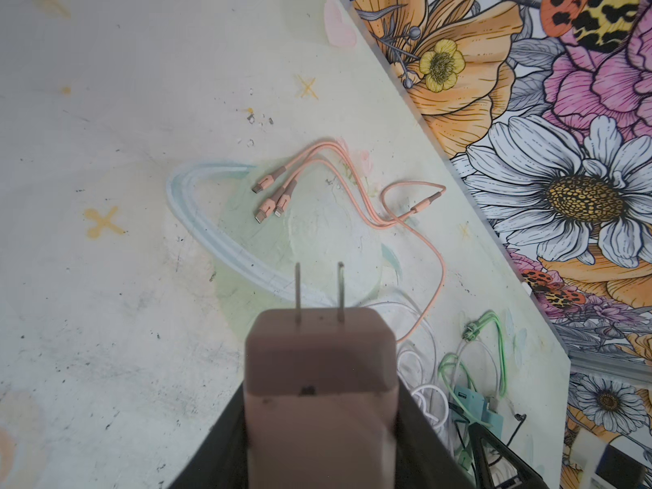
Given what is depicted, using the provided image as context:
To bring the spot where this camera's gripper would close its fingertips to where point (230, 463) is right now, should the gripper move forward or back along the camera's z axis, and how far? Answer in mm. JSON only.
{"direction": "back", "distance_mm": 29}

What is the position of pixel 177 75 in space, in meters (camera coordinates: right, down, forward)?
(-0.117, -0.125, 0.211)

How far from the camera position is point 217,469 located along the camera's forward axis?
6.2 cm

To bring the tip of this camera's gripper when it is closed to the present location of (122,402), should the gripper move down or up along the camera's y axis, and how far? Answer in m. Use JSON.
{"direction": "down", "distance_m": 0.050}

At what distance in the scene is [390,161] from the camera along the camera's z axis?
356 millimetres

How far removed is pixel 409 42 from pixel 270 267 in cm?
33.9

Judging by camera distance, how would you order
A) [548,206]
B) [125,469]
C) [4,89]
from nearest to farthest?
[4,89] → [125,469] → [548,206]

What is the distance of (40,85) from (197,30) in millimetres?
118

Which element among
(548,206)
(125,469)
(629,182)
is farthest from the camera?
(548,206)

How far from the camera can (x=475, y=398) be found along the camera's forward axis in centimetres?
39.9

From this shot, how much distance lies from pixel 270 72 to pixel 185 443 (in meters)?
0.301

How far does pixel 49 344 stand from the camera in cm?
16.4

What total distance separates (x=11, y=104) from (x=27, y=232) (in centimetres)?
7.2

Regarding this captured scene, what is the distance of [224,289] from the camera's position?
22.5 cm

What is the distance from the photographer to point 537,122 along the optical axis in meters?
0.368

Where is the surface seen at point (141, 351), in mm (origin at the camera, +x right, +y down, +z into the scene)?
(-128, 68, 190)

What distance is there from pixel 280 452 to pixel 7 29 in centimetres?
26.1

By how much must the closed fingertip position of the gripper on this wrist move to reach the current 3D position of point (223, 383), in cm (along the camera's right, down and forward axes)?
(-8.0, 5.5, 12.5)

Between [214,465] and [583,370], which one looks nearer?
[214,465]

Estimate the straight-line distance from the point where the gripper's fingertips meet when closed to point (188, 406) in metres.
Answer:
0.162

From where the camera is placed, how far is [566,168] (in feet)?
1.302

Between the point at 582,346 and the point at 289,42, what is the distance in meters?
0.964

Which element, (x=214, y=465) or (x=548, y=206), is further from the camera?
(x=548, y=206)

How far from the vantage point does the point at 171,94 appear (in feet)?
0.682

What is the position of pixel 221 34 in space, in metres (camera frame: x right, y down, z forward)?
(-0.091, -0.173, 0.233)

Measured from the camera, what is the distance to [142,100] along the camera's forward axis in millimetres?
196

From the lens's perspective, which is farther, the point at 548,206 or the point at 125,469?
the point at 548,206
